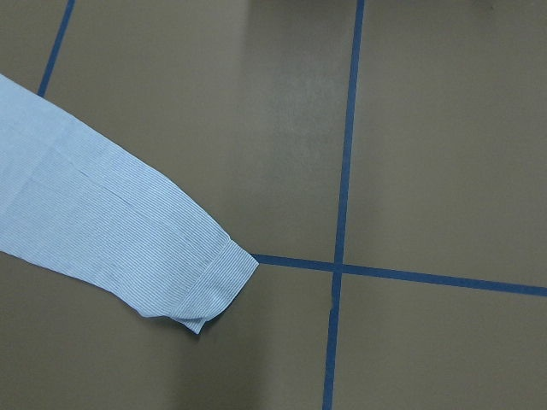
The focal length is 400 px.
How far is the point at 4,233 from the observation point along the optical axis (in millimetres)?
460

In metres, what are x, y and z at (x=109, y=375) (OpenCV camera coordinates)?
(-0.174, 0.181, 0.416)

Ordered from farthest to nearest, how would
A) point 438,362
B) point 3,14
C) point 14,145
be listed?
point 3,14 → point 14,145 → point 438,362

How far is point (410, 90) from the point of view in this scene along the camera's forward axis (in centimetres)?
50.4

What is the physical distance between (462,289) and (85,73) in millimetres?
533

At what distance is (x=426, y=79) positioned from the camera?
0.508 meters

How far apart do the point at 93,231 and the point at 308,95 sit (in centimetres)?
30.9

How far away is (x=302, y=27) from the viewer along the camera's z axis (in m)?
0.532

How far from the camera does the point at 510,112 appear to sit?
1.618ft

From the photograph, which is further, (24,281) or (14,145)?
(14,145)

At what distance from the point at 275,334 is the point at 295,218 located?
0.131 meters

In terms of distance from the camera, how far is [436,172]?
47.3 cm

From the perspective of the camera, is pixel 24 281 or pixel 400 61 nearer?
pixel 24 281

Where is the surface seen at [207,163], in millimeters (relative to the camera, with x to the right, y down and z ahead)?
(-82, -49, 480)

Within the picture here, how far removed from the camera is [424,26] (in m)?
0.530

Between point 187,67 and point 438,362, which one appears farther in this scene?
point 187,67

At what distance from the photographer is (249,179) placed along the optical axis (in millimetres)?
474

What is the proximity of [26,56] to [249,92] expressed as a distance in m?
0.306

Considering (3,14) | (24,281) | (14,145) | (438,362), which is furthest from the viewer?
(3,14)

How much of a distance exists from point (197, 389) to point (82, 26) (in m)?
0.489

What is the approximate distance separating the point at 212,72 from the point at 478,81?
0.342m

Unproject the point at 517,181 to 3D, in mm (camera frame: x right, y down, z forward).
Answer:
(288, -26, 468)

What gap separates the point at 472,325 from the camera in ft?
1.392
